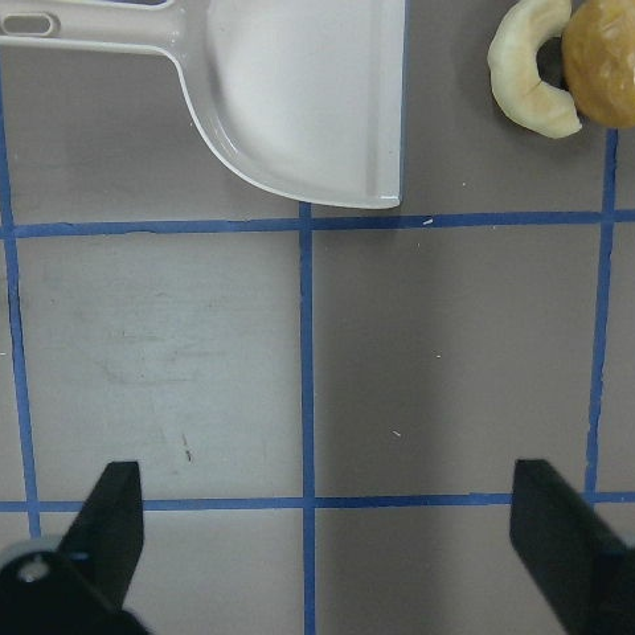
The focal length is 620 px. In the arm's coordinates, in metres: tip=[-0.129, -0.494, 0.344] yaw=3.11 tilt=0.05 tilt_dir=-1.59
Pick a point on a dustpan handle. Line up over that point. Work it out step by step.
Dustpan handle: at (89, 25)
Where the gripper would land: (307, 297)
Error right in the picture ≈ -0.141 m
Error up in the picture ≈ 0.190 m
Picture right, in the arm's axes = (cos(yaw), sin(yaw)) = (cos(3.11), sin(3.11)) = (-1.000, 0.032)
Picture up, in the arm's axes = (-sin(yaw), cos(yaw)) = (-0.032, -1.000)
Move = error right · picture right + error up · picture up = -0.141 · (-1.000, 0.032) + 0.190 · (-0.032, -1.000) = (0.135, -0.195) m
New position = tip + move = (-0.129, -0.494) + (0.135, -0.195) = (0.006, -0.689) m
Length of the move = √(0.135² + (-0.195)²) = 0.237 m
Lined up to begin with (within 0.02 m)? 0.237 ≥ 0.02, so no
